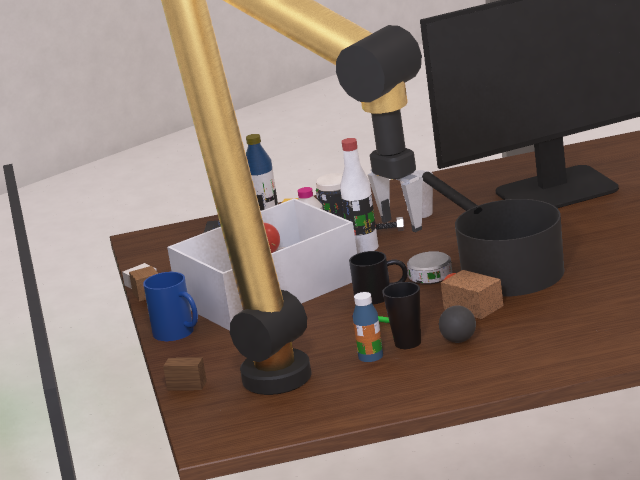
dist the can at pixel (429, 267) to the block at pixel (185, 373)? Tell me briefly.
56 cm or so.
dist the spot at (201, 10) to the ball at pixel (457, 324)? Tell me briefly.
73 cm or so.
dist the mug at pixel (170, 306) to the spot at (279, 182)? Tell me briefly.
322 cm or so.
dist the spot at (260, 275) to the spot at (607, 44)? Tell me briefly.
106 cm or so.
dist the spot at (197, 52) to the spot at (109, 443)? Tell me briefly.
222 cm or so.
Guess how far the mug at pixel (170, 306) is from the lens. Answer in a sentence.
Its depth is about 392 cm.
